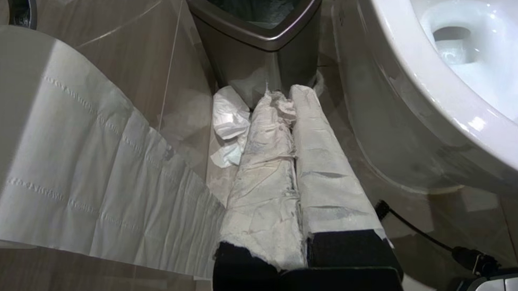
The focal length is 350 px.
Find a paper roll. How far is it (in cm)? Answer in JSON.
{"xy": [48, 170], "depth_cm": 17.0}
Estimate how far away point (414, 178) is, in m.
0.671
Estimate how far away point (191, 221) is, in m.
0.385
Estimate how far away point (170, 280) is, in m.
0.538
